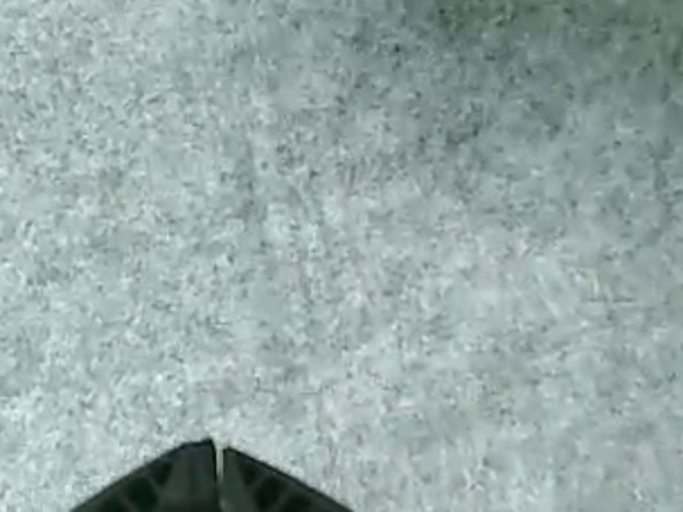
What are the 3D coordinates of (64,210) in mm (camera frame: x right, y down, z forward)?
(-58, -9, 211)

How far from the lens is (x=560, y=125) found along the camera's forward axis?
7.93 inches

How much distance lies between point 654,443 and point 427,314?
53 millimetres

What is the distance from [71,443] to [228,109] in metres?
0.081

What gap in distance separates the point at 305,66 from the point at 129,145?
0.129ft

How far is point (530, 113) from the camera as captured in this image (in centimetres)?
20.1

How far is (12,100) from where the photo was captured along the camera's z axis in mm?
207

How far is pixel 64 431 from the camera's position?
22.0cm

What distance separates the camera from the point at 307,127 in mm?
204

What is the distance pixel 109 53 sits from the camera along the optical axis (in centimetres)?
20.4

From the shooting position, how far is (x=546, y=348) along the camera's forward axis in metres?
0.210

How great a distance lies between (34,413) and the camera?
220 mm

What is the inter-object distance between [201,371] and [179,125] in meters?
0.052

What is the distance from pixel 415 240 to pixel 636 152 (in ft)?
0.149

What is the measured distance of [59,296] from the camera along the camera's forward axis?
0.214m

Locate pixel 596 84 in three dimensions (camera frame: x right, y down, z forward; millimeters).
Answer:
(48, -33, 200)

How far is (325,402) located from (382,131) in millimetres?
58

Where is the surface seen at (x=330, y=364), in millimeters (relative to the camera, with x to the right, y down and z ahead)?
(-2, 23, 213)
